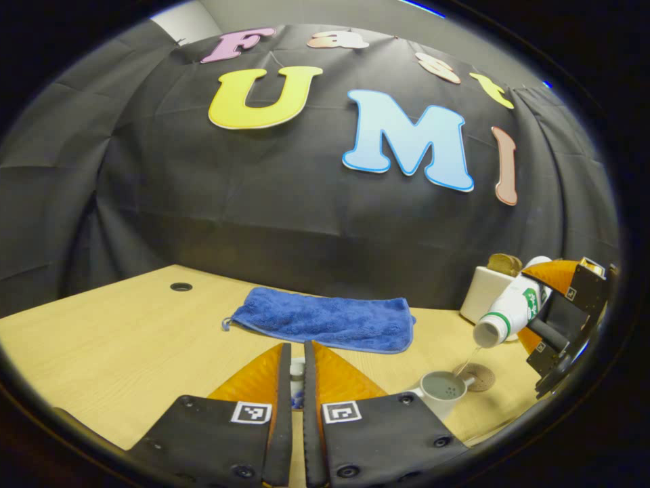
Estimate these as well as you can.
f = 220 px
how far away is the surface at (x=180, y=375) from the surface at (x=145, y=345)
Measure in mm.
96 mm
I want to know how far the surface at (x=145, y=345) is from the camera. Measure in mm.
220 mm
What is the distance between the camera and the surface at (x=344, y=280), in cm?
64.5 cm
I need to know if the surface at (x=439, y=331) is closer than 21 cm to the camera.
no
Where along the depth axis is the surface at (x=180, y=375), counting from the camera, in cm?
19.1 cm
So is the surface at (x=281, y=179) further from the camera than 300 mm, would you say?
yes
